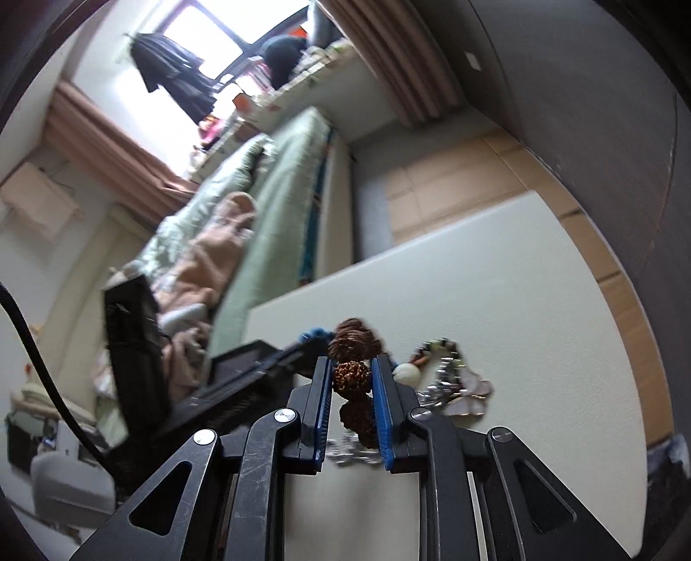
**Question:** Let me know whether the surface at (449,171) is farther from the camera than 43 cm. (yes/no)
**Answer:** yes

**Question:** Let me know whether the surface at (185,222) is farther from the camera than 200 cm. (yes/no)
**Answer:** no

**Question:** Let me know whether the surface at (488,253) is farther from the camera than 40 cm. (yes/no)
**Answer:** no

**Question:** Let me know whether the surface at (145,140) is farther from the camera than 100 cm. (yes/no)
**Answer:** yes

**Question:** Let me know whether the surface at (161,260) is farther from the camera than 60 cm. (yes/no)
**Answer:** yes

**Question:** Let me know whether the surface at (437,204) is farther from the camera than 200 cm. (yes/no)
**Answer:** no

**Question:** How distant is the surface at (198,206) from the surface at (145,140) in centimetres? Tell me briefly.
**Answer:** The surface at (198,206) lies at a distance from the surface at (145,140) of about 149.9 cm.

